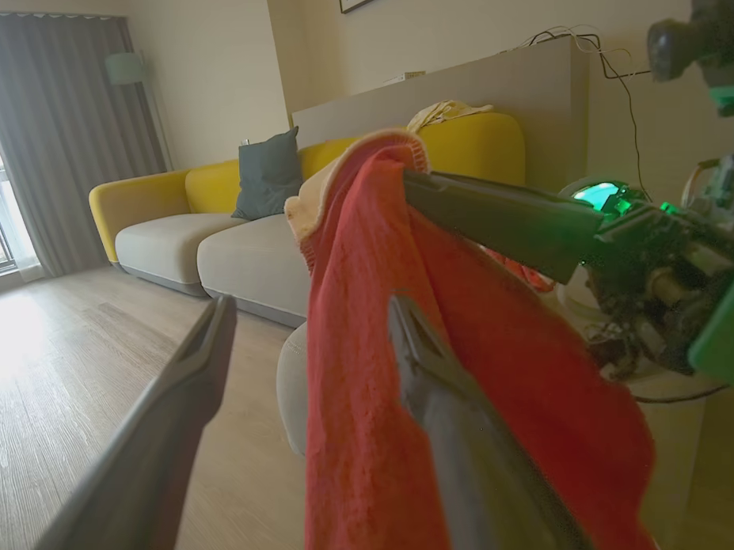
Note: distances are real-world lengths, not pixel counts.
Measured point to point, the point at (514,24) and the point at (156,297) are 7 ft apart.
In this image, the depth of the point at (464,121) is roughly 5 ft.
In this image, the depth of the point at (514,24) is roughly 5 ft.
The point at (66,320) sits 6 ft from the camera.
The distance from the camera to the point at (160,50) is 9 ft.
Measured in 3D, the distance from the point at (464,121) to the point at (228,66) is 6 ft.
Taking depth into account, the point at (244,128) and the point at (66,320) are 5 ft apart.
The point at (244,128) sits 8 ft from the camera.
